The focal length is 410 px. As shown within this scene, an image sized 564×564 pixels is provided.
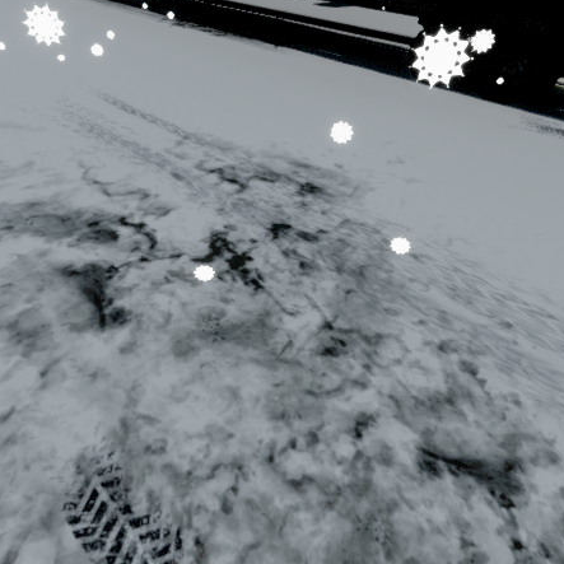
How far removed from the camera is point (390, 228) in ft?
12.0

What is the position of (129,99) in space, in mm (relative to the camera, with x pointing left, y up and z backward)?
(2178, 2593, -5499)

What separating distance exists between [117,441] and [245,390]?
2.21 feet

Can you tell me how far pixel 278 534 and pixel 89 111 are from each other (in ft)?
17.2

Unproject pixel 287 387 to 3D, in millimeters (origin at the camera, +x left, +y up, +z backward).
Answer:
(-20, -574, -2286)

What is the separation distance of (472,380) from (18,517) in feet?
7.75

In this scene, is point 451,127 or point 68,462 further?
point 451,127

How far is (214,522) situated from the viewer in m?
1.73

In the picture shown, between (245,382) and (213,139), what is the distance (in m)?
3.42

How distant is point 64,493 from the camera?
1733 millimetres

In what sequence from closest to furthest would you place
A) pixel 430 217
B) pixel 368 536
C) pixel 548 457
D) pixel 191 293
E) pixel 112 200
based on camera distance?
pixel 368 536 < pixel 548 457 < pixel 191 293 < pixel 112 200 < pixel 430 217

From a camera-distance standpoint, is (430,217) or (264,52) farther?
(264,52)

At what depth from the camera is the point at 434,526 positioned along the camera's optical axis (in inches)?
73.7

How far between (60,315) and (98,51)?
16.1 feet

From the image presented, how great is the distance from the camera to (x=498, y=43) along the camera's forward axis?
686 centimetres

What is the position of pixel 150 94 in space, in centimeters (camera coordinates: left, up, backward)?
(196, 279, -577)

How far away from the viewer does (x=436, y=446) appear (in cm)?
213

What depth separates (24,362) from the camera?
2.17m

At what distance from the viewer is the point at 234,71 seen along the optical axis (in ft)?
23.7

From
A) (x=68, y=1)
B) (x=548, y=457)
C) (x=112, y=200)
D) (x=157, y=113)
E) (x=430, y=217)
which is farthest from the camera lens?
(x=68, y=1)

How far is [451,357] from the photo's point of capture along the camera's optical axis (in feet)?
8.50

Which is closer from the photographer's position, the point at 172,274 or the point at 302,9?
the point at 172,274

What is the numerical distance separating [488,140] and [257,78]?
12.8 feet
